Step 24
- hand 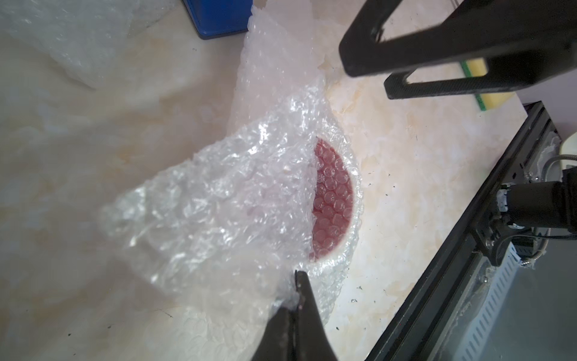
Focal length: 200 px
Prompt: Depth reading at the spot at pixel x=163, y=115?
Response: I'd say 7.1in.

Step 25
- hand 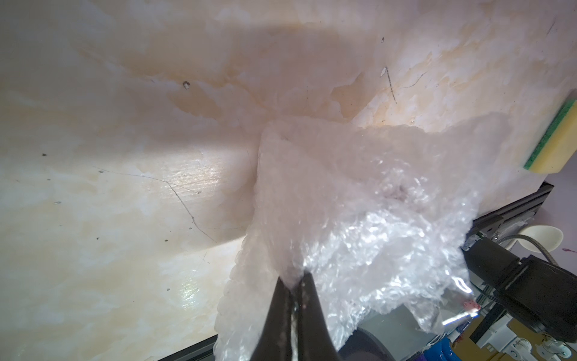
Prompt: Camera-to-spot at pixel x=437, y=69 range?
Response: Roughly 7.1in.

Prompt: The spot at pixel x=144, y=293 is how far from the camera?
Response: Approximately 6.1in.

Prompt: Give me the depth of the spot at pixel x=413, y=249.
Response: 3.5in or so.

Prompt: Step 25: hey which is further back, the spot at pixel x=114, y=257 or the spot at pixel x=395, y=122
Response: The spot at pixel x=395, y=122 sits farther back.

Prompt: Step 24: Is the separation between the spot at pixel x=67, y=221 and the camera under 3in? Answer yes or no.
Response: no

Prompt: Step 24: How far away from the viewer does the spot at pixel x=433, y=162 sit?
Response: 12.1in.

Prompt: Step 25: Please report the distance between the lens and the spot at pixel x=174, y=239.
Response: Roughly 5.7in from the viewpoint.

